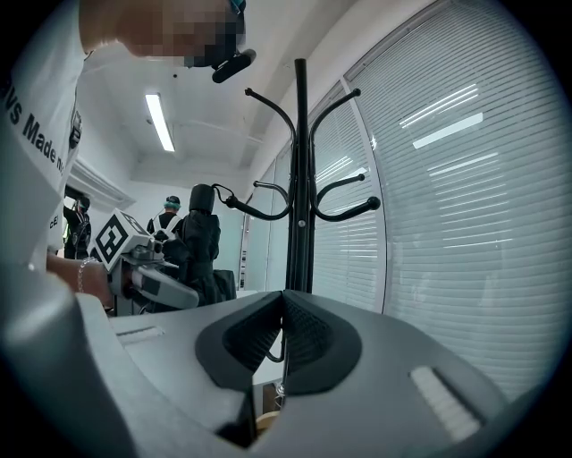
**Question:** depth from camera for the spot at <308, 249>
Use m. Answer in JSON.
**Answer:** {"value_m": 0.284}

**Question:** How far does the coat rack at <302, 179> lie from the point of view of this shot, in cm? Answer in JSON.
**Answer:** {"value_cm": 28.5}

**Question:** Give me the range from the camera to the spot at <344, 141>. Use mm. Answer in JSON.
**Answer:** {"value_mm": 699}

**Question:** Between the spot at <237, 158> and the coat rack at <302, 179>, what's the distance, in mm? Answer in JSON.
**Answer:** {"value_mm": 3997}

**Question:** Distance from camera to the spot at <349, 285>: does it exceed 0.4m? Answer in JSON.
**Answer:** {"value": true}

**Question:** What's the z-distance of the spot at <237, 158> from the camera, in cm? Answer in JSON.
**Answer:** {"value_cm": 351.9}

